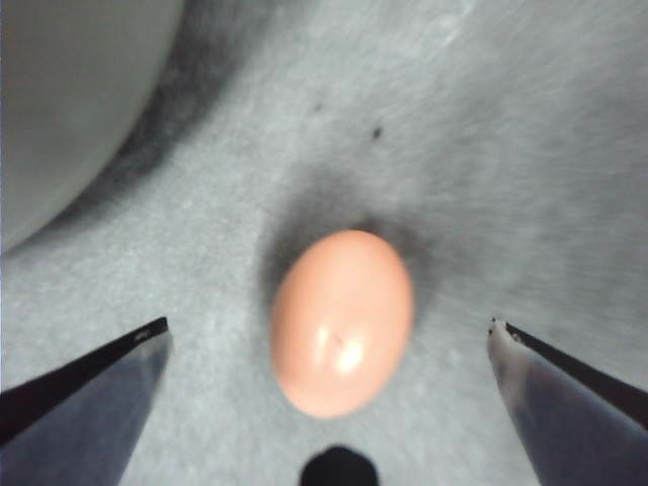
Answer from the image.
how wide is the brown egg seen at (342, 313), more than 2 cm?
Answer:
Yep
